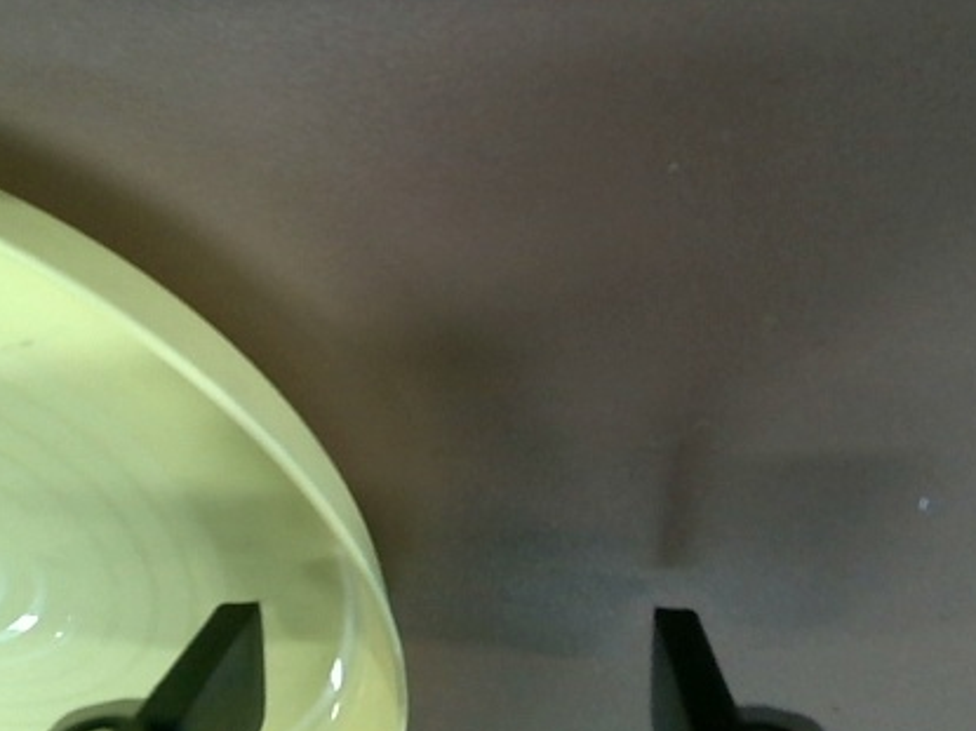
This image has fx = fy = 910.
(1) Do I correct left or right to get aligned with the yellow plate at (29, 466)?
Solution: Left.
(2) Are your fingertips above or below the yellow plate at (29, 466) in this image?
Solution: Below.
